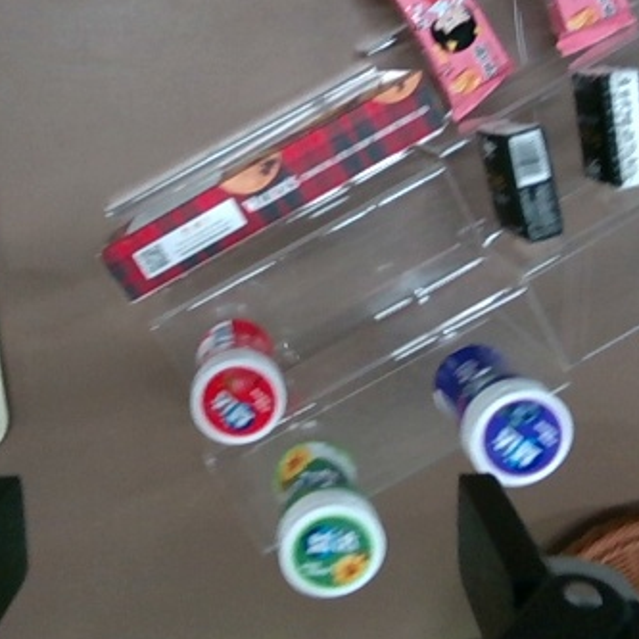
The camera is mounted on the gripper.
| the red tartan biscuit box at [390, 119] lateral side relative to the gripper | right |
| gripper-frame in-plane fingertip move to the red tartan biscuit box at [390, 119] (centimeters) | right: 7.0 / up: 8.0 |
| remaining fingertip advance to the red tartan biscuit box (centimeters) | 33.5 |
